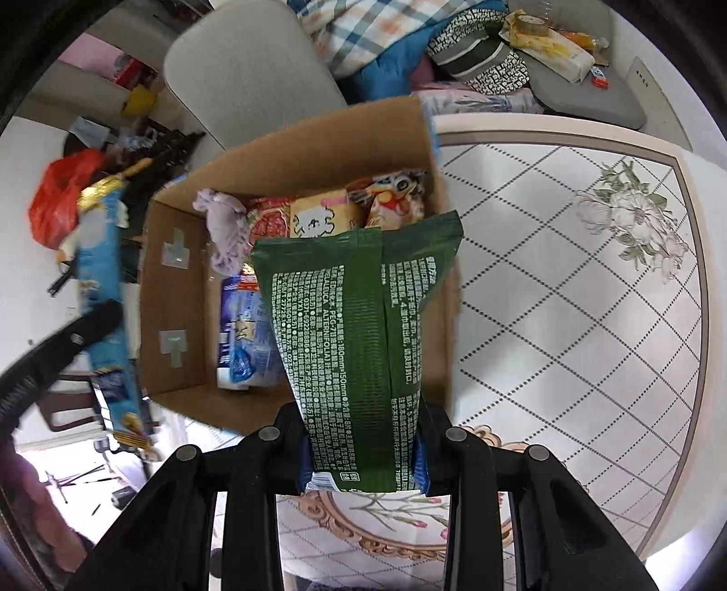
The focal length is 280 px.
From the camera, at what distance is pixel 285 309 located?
8.8 centimetres

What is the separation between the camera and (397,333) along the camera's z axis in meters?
0.083

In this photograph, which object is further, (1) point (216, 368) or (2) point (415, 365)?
(1) point (216, 368)

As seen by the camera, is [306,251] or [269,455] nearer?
[269,455]

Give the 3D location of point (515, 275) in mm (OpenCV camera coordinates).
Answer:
(142, -31, 229)

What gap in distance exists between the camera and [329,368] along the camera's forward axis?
85 millimetres

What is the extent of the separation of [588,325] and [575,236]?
87 mm

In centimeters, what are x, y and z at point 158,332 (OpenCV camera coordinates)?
(-24.3, 2.8, 27.2)

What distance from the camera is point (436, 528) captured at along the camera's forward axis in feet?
0.784

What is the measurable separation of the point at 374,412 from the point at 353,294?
0.123ft

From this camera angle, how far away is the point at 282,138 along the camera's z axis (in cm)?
19.9

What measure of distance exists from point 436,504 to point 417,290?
27.6cm

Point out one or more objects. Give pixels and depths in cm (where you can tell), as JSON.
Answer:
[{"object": "blue packet", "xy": [102, 291]}, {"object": "dark green packet", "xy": [358, 318], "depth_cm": 8.4}]

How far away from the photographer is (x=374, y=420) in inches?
3.32

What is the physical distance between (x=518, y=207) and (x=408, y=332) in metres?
0.226

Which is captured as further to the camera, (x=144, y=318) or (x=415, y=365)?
(x=144, y=318)

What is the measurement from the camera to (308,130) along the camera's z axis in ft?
0.623

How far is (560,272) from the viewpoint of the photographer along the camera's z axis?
21.4 cm
